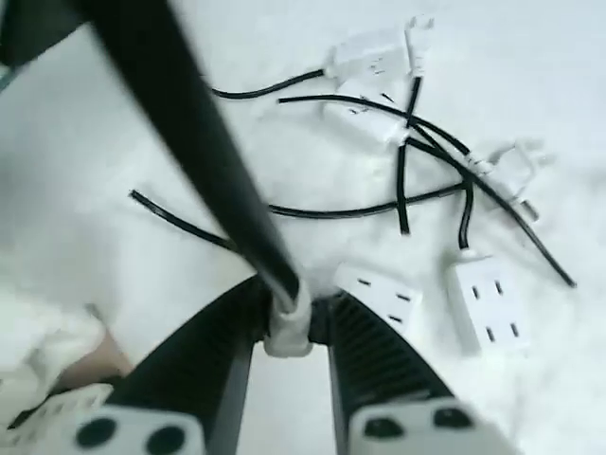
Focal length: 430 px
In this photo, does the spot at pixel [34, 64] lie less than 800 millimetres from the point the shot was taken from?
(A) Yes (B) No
A
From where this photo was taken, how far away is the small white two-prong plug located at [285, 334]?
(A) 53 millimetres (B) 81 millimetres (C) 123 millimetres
C
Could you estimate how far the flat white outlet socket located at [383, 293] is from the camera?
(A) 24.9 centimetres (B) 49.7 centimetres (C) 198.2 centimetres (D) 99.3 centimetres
A
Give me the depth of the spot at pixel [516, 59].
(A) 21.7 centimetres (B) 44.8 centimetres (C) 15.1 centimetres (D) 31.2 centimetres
D
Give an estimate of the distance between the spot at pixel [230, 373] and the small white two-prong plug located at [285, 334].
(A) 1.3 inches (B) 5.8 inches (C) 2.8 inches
A
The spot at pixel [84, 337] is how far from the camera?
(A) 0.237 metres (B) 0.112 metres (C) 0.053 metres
A
